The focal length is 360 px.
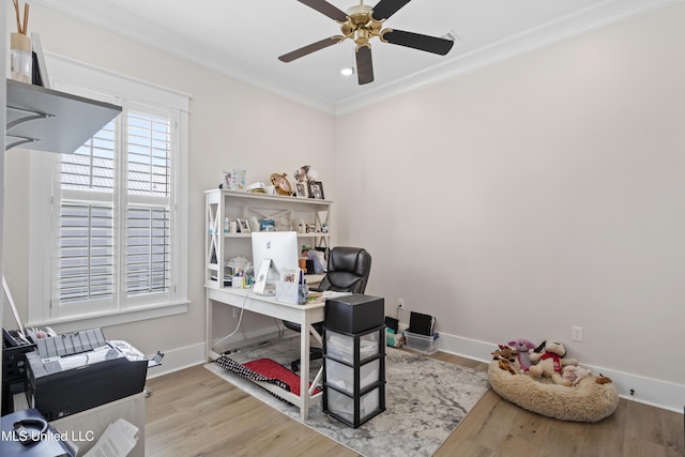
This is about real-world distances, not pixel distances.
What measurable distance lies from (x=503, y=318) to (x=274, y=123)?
3086 millimetres

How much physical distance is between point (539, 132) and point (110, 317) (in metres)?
3.81

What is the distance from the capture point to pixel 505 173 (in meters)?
3.24

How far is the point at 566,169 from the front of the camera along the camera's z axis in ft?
9.51

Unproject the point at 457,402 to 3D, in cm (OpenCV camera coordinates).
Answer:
(82, 124, 253)

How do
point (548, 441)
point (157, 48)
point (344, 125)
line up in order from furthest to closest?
point (344, 125) > point (157, 48) > point (548, 441)

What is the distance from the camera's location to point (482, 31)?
301 cm

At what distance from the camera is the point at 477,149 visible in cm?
342

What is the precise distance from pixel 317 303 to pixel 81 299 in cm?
177

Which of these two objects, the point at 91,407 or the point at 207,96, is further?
the point at 207,96

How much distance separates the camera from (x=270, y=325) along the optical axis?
3.91m

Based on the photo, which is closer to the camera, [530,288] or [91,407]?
[91,407]

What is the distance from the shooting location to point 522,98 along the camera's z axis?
3.14 m

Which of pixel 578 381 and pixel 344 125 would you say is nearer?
pixel 578 381

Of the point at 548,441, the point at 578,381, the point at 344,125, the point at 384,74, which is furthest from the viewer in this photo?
the point at 344,125

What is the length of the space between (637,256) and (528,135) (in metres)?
1.26

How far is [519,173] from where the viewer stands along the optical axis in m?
3.15

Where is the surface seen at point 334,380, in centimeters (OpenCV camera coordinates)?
(-5, 99, 230)

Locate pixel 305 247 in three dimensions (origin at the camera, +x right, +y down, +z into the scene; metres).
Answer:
(-0.42, 0.22, 4.04)

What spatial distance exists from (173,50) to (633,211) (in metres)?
3.93

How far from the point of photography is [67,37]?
2580 mm

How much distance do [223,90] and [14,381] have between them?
288 centimetres

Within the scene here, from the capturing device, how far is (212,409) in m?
2.45
